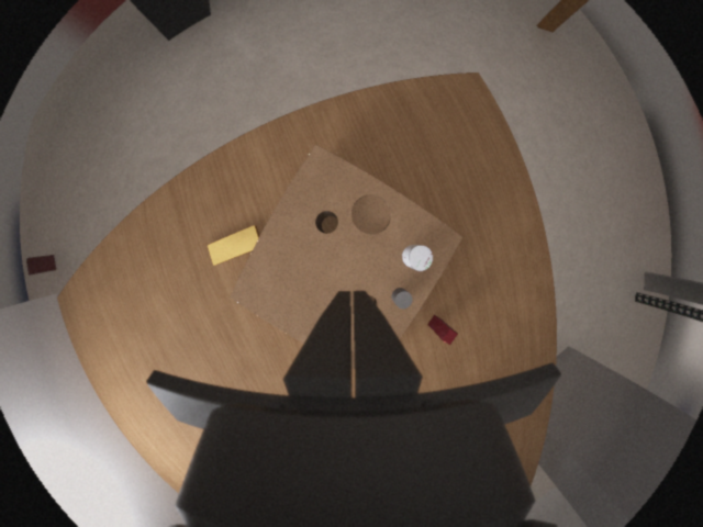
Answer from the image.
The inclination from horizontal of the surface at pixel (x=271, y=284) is 0°.
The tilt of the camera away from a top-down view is 6°.
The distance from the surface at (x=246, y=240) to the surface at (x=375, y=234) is 5.8 inches.
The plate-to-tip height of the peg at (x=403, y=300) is 0.6 inches.
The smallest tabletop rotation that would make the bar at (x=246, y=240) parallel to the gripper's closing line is 17°.
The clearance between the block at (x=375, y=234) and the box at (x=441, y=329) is 1.7 inches.
